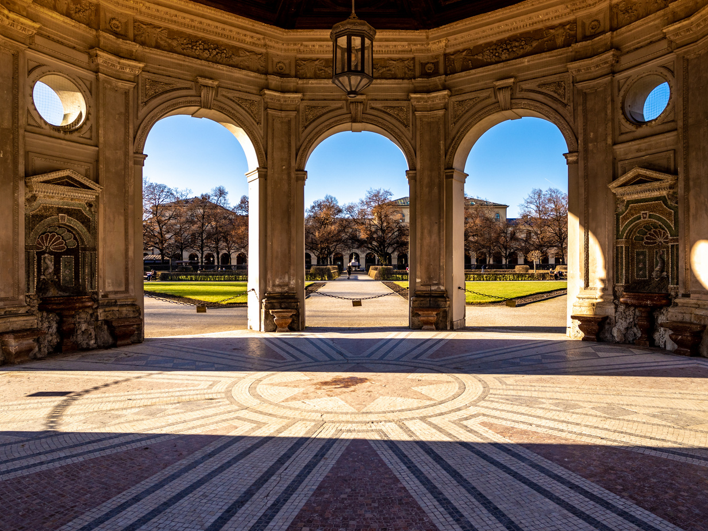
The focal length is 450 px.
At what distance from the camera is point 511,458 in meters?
4.47

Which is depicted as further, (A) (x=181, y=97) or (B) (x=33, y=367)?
(A) (x=181, y=97)

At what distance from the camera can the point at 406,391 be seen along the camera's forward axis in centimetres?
683

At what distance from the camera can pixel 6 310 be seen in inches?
357

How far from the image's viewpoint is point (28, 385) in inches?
286

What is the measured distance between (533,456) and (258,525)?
277 centimetres

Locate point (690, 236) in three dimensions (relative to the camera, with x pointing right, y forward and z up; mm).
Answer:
(7230, 9442, 625)

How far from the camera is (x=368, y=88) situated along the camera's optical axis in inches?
526

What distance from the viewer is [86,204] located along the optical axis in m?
10.5

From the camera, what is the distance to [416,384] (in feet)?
23.7

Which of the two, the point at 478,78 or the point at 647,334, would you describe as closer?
the point at 647,334

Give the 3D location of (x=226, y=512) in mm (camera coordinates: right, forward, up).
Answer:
(-995, 3556, -1941)

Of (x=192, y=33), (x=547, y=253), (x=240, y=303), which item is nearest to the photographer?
(x=192, y=33)

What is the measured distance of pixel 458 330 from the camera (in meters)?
13.1

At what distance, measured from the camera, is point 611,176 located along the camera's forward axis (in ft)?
35.9

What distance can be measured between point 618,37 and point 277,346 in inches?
434

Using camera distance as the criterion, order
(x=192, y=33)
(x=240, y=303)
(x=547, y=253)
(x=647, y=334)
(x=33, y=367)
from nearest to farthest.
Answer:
1. (x=33, y=367)
2. (x=647, y=334)
3. (x=192, y=33)
4. (x=240, y=303)
5. (x=547, y=253)

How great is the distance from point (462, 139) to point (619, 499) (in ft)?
36.0

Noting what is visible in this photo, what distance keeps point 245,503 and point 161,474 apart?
3.34ft

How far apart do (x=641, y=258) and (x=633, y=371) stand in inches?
152

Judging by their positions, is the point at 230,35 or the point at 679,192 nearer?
the point at 679,192

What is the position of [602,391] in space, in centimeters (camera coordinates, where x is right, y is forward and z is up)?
(374, 666, -188)

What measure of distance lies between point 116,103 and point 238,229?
5043cm
